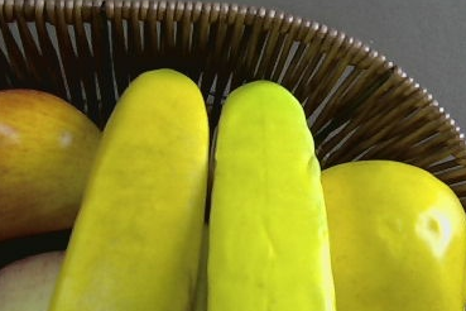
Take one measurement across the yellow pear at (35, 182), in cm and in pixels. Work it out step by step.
Actual size ~ 5.0 cm
Opposite edges: (32, 234), (42, 92)
Size in pixels = sqrt((42 - 32)**2 + (234 - 92)**2) = 142 px
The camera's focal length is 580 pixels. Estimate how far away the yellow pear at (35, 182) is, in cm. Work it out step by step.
Depth = focal length * actual size / size in pixels = 580 * 5.0 / 142 = 20.4 cm
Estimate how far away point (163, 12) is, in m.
0.207
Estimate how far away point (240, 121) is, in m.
0.151
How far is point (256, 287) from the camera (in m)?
0.123
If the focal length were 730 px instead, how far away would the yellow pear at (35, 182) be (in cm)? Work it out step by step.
Depth = focal length * actual size / size in pixels = 730 * 5.0 / 142 = 25.7 cm
